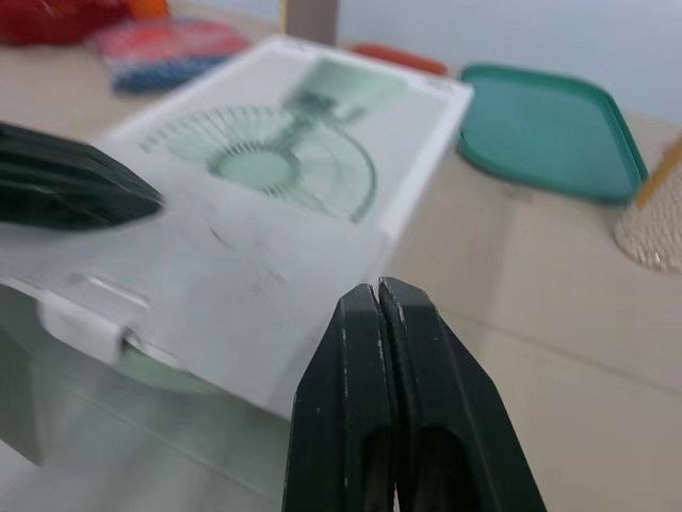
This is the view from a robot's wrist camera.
**I want to know how far the point at [309, 414] is from the camera. Reply in plain English.**
6.1 cm or so.

**For the point at [494, 324] and the point at [18, 161], how much farther from the camera is the first? Reply in plain English.**
Something like 11.1 cm.

**Assess if the point at [436, 370] is at a larger distance from the camera than the point at [116, 424]. Answer yes or no.**
No

**For this image, determine the depth of the point at [201, 136]. Reply in plain English.**
Roughly 20.2 cm from the viewpoint.

**Estimate the distance from the camera to the point at [426, 354]. Reply in plain English.**
I'd say 6.6 cm.

**how far is it the point at [426, 354] to the point at [116, 424]
Reply in plain English.**
Straight line: 17.8 cm.

**need distance the point at [309, 414] to the point at [201, 136]
Reply in plain English.**
Best guess: 17.6 cm.

